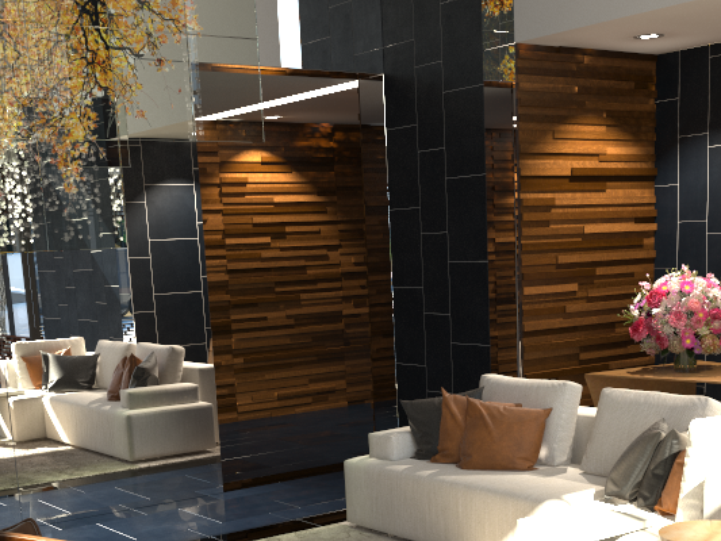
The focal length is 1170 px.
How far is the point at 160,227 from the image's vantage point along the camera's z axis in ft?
25.2

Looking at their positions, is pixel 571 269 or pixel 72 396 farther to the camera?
pixel 571 269

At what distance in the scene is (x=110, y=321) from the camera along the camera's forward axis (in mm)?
7470

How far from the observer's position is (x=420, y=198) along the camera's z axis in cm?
846

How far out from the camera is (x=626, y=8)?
6874 millimetres

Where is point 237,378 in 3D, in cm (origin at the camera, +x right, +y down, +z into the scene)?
(-119, 104, 1132)

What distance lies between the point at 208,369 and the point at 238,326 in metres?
3.47

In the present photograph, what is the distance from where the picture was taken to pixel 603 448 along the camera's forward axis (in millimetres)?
5752

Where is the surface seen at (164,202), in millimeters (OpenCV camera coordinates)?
(-1249, -413, 7713)

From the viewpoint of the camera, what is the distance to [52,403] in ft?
23.7

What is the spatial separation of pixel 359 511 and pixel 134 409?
5.95 feet

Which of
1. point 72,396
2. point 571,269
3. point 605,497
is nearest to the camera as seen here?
point 605,497

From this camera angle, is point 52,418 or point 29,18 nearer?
point 29,18

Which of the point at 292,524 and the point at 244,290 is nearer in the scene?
the point at 292,524

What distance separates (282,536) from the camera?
257 inches

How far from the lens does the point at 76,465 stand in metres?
7.31

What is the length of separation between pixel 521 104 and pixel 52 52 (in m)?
2.87

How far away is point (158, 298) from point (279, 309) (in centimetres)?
398

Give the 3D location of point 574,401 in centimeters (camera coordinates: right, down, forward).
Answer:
(113, 68, 613)

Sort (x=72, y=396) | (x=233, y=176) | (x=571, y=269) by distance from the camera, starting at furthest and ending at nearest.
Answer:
(x=233, y=176)
(x=571, y=269)
(x=72, y=396)

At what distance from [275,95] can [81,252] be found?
280 cm

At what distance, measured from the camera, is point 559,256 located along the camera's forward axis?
782cm

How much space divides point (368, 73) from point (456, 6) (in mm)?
908
